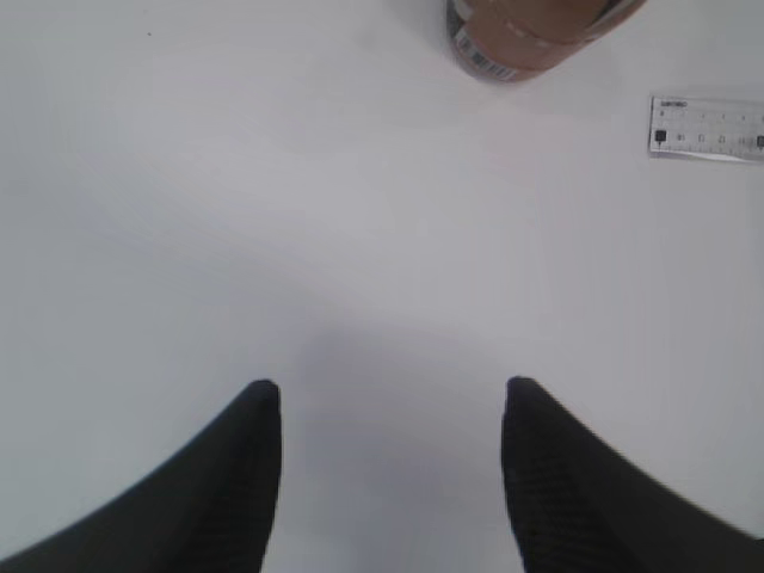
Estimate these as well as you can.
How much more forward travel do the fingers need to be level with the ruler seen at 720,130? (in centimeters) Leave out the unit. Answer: 18.2
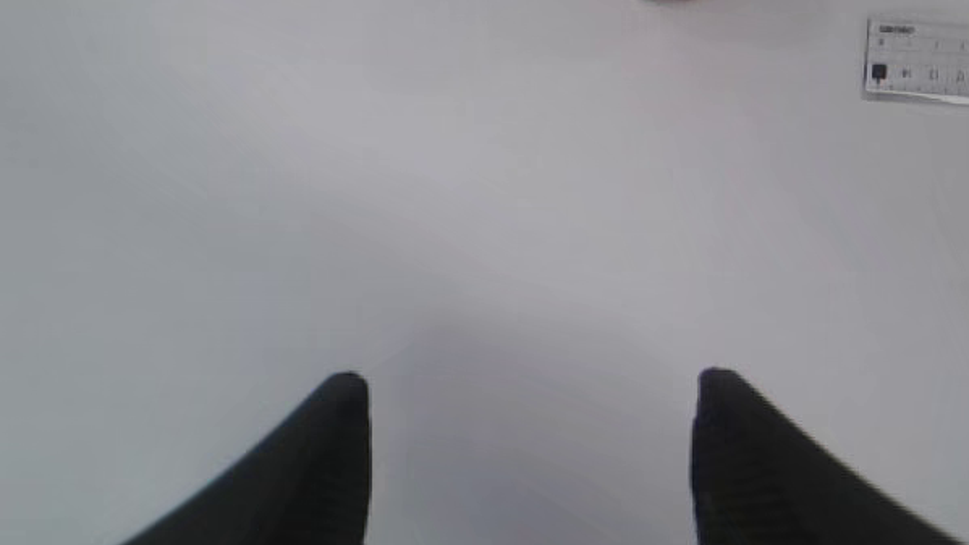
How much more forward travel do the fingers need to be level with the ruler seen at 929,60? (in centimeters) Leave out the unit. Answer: 18.9
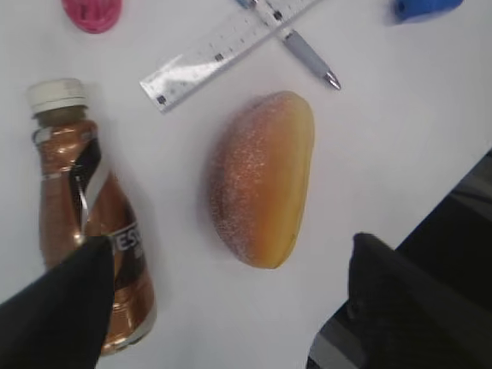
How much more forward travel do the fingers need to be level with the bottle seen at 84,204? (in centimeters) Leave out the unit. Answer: 11.3
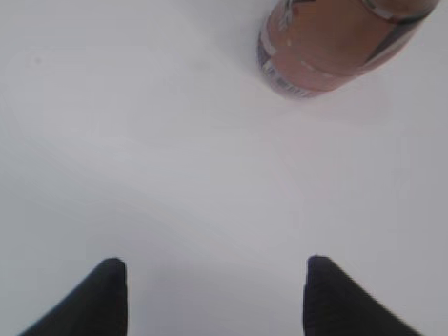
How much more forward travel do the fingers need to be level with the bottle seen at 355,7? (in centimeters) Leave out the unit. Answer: 8.7
